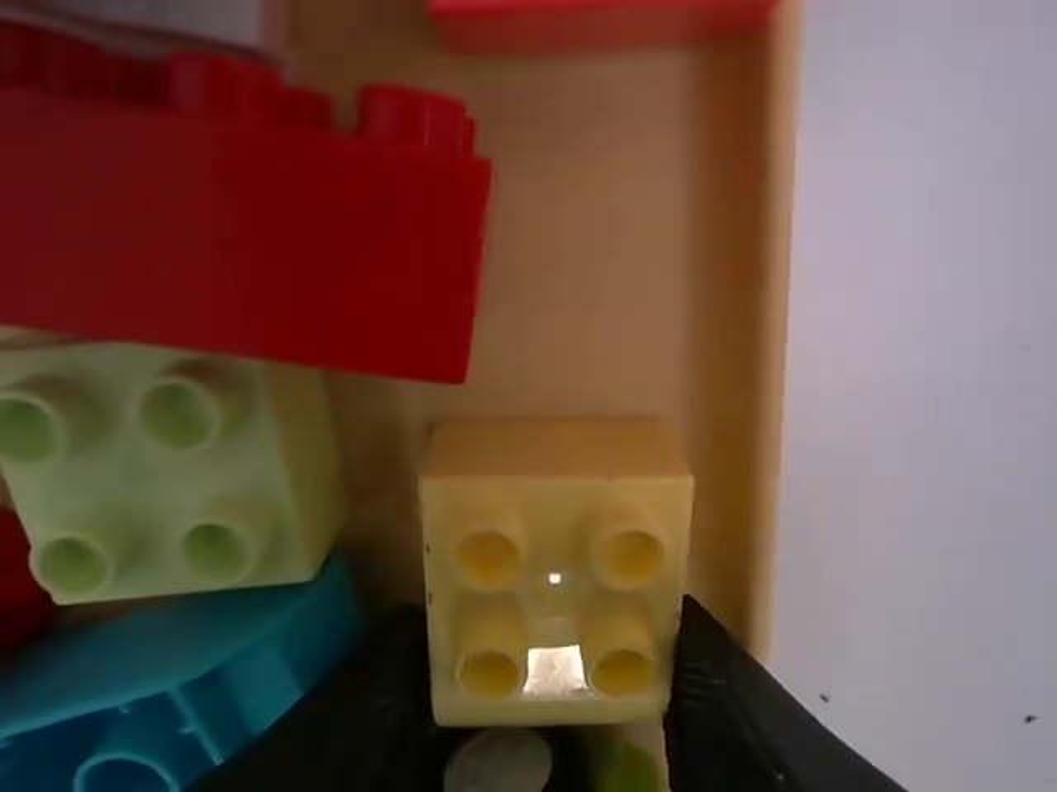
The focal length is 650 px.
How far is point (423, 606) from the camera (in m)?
0.102
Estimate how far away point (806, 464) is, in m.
0.099
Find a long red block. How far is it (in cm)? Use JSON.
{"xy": [250, 240], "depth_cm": 5.4}
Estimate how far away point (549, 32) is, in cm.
6.8
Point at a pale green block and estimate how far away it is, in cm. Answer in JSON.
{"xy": [165, 466], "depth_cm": 7.2}
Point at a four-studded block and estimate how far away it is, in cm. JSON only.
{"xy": [559, 601], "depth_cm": 7.8}
